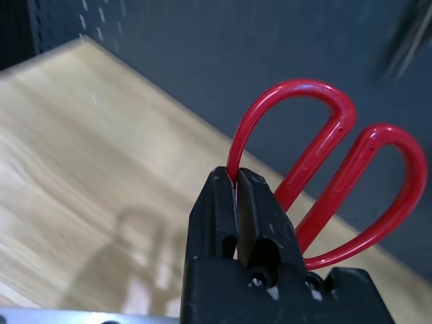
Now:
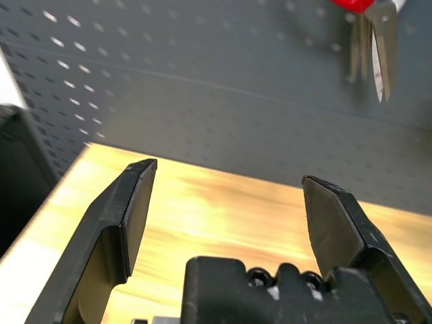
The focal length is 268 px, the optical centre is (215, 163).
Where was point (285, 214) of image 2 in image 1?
hidden
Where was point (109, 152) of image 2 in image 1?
[101, 57]
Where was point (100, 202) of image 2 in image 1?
on the gripper
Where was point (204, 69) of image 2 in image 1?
out of view
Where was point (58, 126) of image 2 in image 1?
[56, 2]
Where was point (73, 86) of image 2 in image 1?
out of view
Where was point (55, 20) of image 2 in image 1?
out of view
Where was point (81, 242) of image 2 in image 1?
on the gripper
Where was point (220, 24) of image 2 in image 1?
out of view
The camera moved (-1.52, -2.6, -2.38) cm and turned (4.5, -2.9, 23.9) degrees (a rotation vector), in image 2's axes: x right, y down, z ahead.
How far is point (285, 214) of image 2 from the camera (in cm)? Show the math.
Same point in image 1: hidden, so can't triangulate
Estimated depth ≈ 31.1 cm
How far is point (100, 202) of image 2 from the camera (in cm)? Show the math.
Same point in image 1: it moves with the camera, so can't triangulate
Estimated depth ≈ 9.0 cm
